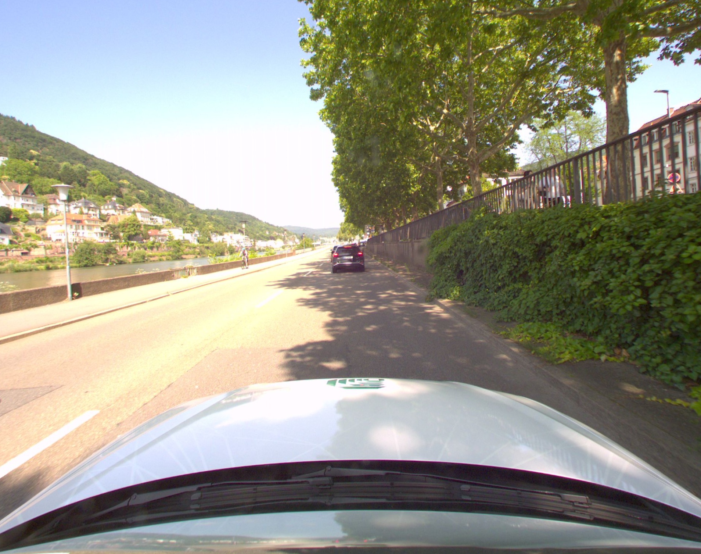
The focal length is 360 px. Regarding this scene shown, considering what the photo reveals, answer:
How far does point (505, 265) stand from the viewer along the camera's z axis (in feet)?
22.3

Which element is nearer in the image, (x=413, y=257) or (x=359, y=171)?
(x=413, y=257)

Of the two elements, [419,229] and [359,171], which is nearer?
[419,229]

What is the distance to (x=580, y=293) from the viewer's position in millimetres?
4786

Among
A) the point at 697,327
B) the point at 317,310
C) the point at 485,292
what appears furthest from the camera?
the point at 317,310

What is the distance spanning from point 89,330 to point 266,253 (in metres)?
42.0

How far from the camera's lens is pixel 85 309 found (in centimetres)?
1072

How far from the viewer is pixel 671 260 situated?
3.04 m

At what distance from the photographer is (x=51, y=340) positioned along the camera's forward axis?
7240 millimetres

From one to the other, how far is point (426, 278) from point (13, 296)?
13.0 m

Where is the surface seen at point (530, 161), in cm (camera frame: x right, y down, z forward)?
(3218, -2031, 6201)

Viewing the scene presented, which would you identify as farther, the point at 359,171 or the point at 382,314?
the point at 359,171

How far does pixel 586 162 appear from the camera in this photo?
4918 mm

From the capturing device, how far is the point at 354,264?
1881cm

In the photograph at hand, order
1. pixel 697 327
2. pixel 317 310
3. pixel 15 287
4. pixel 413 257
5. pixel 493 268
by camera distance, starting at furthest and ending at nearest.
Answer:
1. pixel 413 257
2. pixel 15 287
3. pixel 317 310
4. pixel 493 268
5. pixel 697 327

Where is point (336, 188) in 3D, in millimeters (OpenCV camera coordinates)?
(-1880, -11847, 46982)

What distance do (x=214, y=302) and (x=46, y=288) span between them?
6.01m

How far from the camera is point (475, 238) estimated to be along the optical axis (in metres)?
7.91

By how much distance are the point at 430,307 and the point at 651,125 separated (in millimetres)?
5396

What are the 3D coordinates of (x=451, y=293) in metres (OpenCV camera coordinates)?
(2.40, 0.37, 8.51)

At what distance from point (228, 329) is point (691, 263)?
6560 mm

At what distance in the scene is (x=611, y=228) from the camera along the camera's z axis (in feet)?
12.6

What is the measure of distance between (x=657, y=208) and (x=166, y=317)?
9226mm
